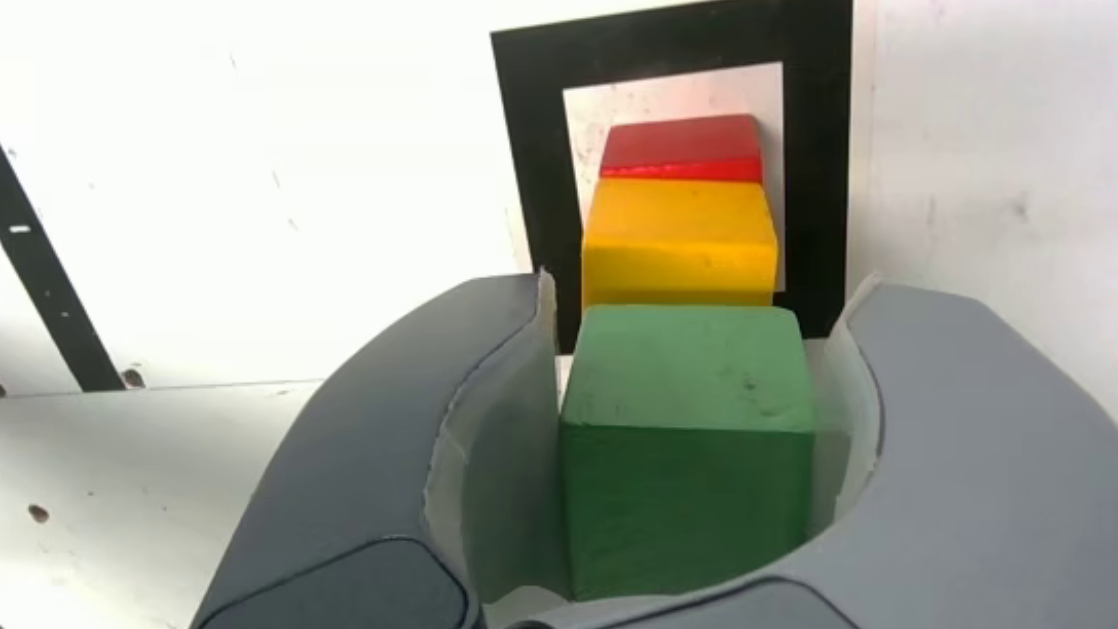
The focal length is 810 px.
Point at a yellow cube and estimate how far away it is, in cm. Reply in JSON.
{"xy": [664, 241], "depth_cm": 16.8}
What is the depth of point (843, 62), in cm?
21.5
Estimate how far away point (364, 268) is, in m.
0.268
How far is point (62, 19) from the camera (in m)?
0.238
